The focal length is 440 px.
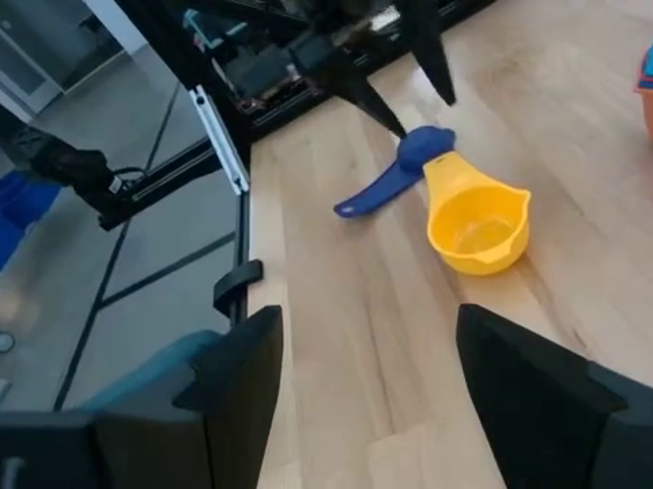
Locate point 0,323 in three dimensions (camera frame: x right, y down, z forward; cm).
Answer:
(-211.8, 51.8, 282.6)

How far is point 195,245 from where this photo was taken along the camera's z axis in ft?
7.22

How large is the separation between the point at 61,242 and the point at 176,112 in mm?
1323

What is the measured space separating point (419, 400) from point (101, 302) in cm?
241.3

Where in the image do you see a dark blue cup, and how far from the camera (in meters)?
(399, 171), 0.412 meters

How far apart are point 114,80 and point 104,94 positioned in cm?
20.6

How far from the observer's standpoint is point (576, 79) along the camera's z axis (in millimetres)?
376

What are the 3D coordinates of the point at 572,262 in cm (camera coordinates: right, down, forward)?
(15.3, 1.1, 27.2)

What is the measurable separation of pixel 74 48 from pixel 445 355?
21.097ft

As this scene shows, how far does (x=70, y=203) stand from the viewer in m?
3.67

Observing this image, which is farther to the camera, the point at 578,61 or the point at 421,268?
the point at 578,61

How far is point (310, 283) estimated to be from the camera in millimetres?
382

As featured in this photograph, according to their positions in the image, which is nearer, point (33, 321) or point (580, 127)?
point (580, 127)

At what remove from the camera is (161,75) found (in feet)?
14.85

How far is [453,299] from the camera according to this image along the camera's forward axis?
29.9 cm

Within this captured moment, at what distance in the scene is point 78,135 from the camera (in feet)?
15.27

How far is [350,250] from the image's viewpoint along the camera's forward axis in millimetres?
383

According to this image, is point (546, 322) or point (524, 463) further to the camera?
point (546, 322)
